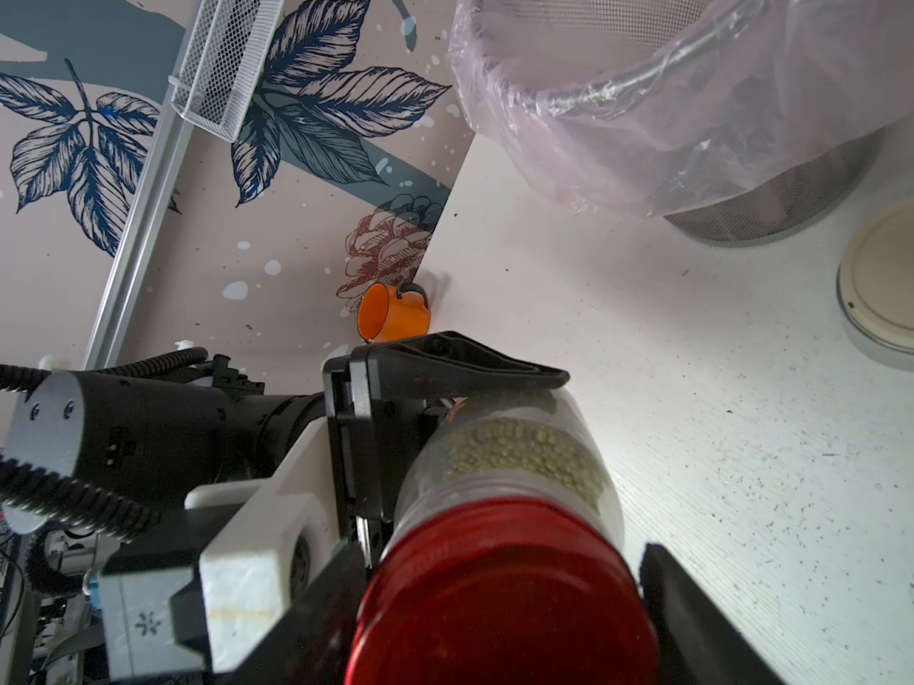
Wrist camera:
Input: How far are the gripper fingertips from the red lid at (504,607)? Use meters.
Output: Distance from the claw tips to the red lid at (504,607) is estimated at 0.026m.
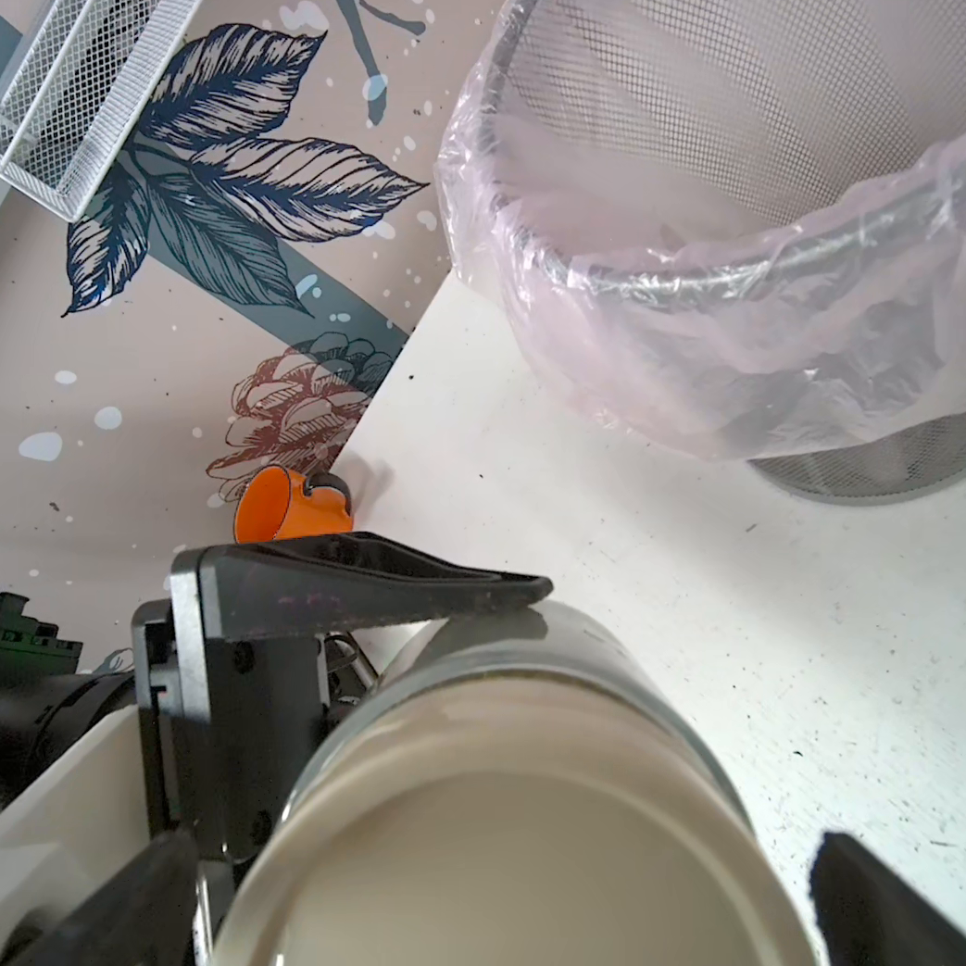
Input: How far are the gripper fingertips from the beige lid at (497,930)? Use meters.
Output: Distance from the claw tips to the beige lid at (497,930) is estimated at 0.013m.
